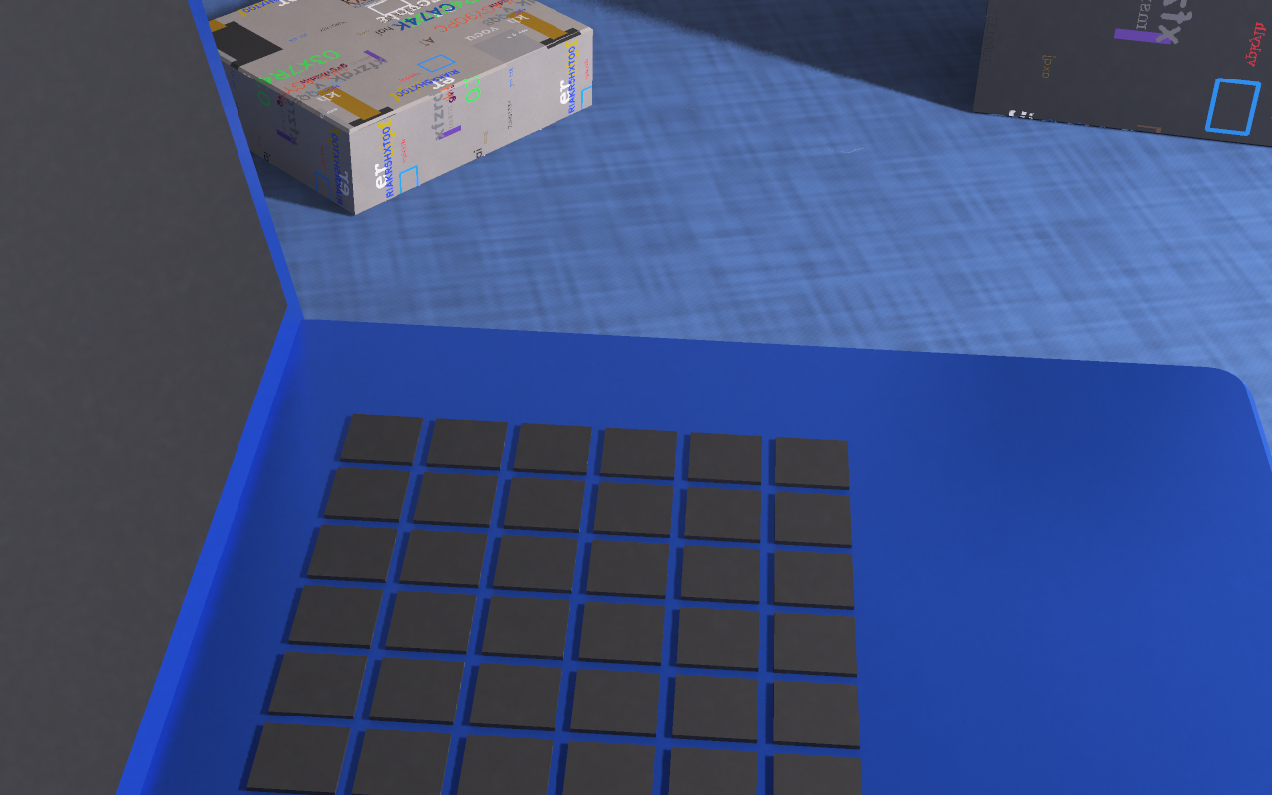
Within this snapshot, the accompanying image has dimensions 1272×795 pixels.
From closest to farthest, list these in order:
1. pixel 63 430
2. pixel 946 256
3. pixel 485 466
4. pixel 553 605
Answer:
pixel 63 430 → pixel 553 605 → pixel 485 466 → pixel 946 256

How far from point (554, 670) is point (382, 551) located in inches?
1.96

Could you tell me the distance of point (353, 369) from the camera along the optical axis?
46.5 centimetres

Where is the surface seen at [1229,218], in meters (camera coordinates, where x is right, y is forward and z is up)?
(0.163, 0.550, 0.049)

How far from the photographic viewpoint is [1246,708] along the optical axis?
384mm

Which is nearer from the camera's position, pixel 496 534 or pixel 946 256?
pixel 496 534

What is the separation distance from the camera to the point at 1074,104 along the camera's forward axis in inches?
23.04

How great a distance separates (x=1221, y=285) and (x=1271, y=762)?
182mm

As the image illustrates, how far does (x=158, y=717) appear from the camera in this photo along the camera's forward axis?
0.372m

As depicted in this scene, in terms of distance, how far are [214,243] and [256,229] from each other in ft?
0.096

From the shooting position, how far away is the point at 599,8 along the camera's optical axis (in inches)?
25.36

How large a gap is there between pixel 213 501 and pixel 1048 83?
0.293 metres

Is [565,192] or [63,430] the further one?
[565,192]

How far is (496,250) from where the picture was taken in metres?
0.528

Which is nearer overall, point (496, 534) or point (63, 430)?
point (63, 430)

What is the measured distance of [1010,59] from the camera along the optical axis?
58.1cm

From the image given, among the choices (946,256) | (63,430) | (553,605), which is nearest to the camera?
(63,430)

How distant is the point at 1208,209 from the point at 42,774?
0.362 meters

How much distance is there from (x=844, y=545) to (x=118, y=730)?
152 mm

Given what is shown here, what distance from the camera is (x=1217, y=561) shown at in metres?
0.418

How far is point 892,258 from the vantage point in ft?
1.738

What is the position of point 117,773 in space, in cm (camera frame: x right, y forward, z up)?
(-9.1, 35.1, -6.6)

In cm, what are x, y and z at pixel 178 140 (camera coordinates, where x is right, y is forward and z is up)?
(-9.4, 41.0, 5.3)
